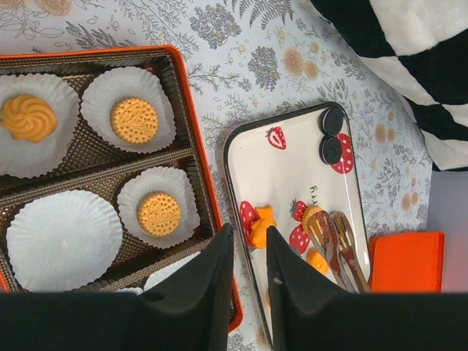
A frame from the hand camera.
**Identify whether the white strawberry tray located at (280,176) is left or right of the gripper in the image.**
Right

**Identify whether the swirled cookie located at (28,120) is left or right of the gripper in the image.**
Left

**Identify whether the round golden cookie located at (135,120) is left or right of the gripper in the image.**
Left

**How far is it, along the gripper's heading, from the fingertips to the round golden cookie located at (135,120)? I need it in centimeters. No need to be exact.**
~19 centimeters

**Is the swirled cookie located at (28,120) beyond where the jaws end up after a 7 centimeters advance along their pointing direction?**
Yes

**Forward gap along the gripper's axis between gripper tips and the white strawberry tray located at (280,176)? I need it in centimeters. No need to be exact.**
~25 centimeters

